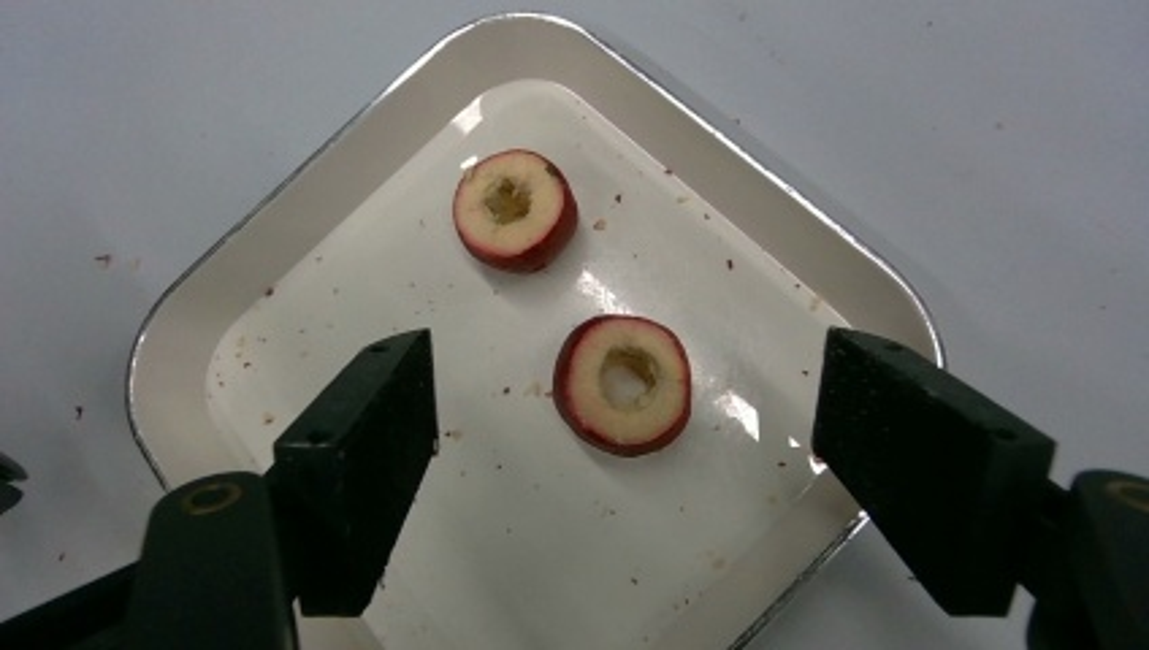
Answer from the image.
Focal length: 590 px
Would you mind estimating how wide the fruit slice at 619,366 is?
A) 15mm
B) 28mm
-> B
